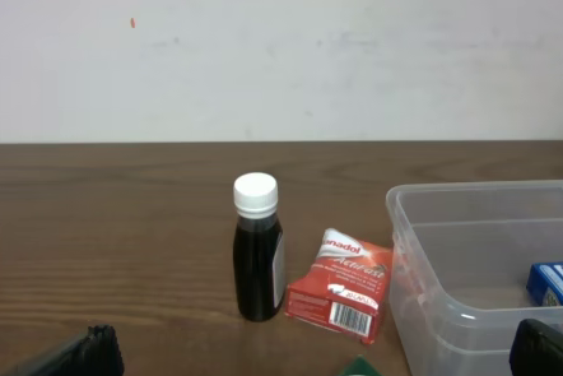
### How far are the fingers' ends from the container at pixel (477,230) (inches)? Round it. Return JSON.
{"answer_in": 10}

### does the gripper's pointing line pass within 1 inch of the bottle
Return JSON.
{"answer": false}

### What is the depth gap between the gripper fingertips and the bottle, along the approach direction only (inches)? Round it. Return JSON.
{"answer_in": 7}

